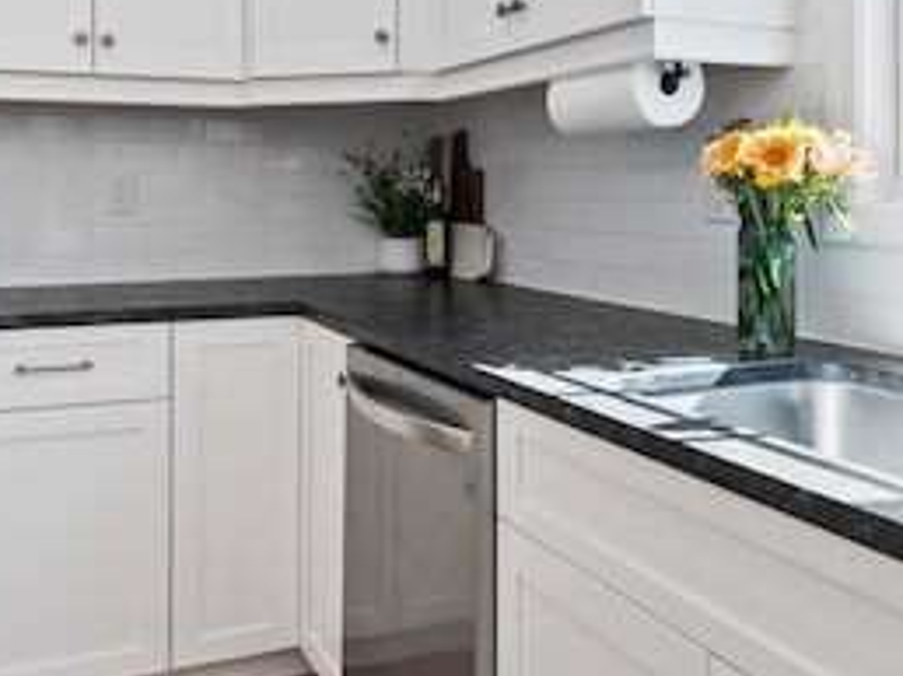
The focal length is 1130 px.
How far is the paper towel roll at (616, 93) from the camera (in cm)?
197.6
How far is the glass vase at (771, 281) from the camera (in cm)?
177.3
